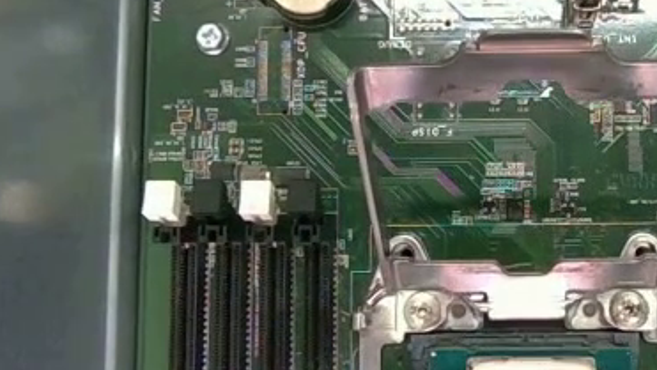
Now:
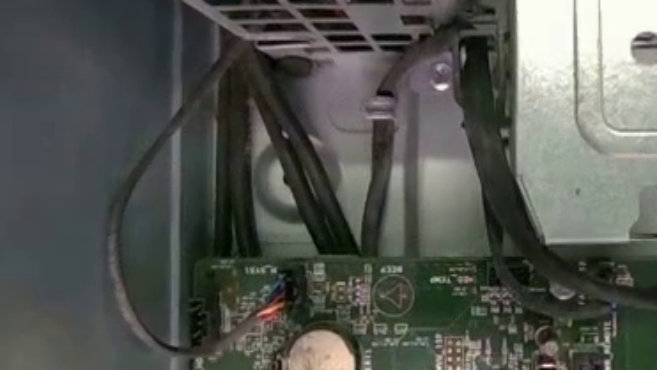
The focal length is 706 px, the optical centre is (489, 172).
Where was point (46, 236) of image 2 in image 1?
out of view
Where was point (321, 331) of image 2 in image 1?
out of view
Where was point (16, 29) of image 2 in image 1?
out of view
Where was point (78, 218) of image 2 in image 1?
out of view
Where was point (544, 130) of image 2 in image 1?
out of view
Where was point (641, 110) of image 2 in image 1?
out of view
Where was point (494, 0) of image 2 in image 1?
out of view
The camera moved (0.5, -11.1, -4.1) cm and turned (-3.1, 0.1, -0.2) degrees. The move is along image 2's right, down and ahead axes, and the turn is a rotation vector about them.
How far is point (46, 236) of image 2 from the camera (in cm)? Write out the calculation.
Match in image 1: out of view, so can't triangulate
Depth ≈ 14.5 cm
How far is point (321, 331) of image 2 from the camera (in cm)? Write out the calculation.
Match in image 1: out of view, so can't triangulate
Depth ≈ 20.3 cm
